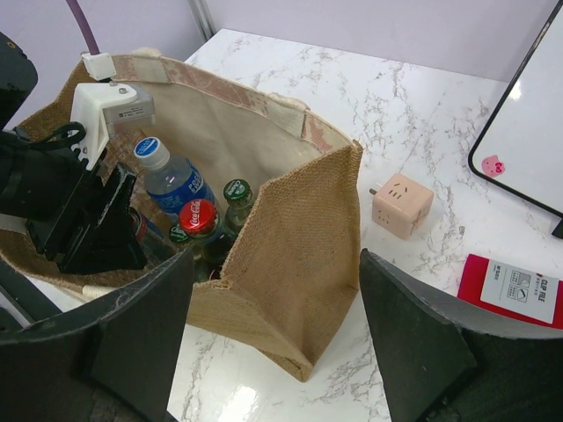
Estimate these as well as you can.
Do you need to move left to be aligned with the white label? nope
Would the white label remain out ahead of the end effector after it moves 0.17 m forward? nope
